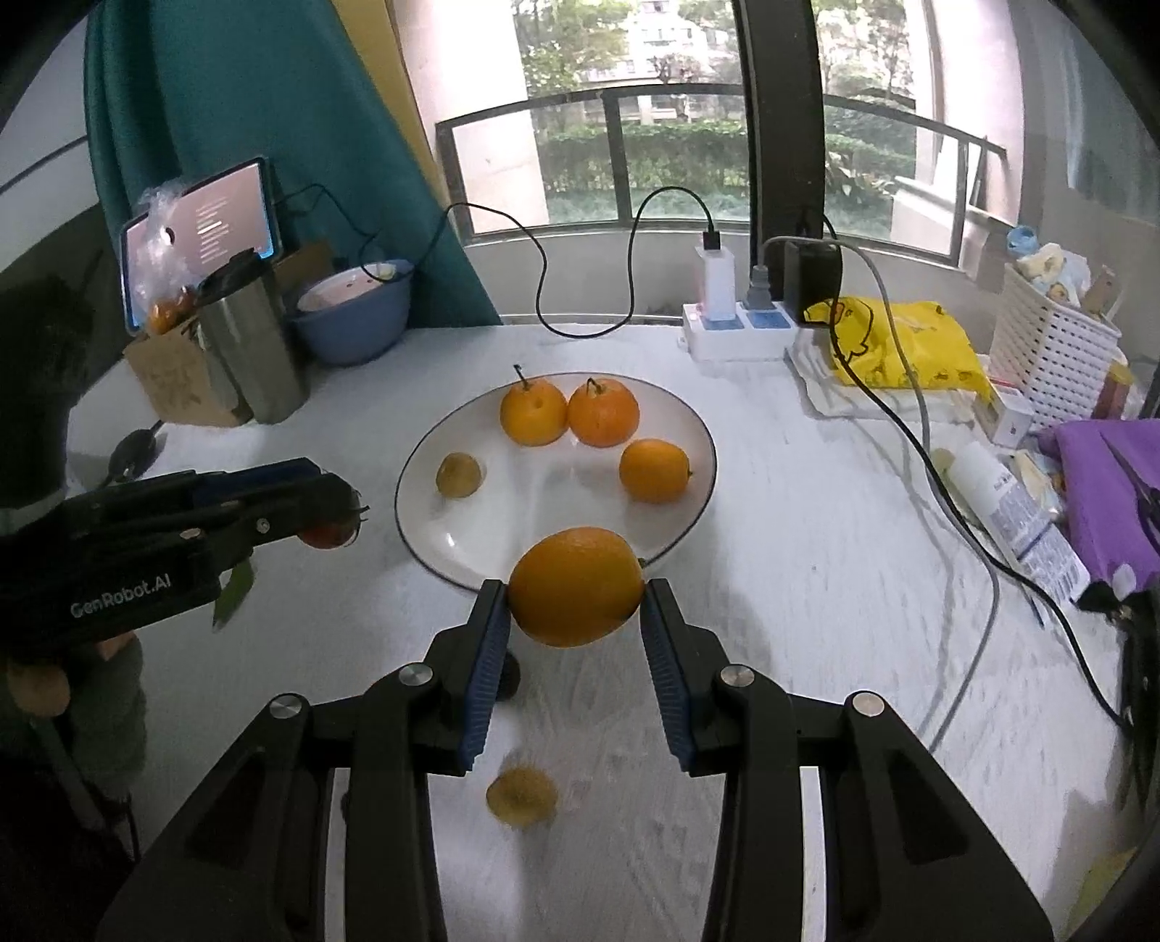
> Suppose the orange fruit near (578,583) and the small brown-yellow fruit near (461,475) traded spots. Would the orange fruit near (578,583) then be nearer the camera than the small brown-yellow fruit near (461,475)?
no
> If an ultrasonic sensor beside the lens pinged both, which echo would return first: the small brown-yellow fruit near (461,475) or the orange fruit near (578,583)?
the orange fruit
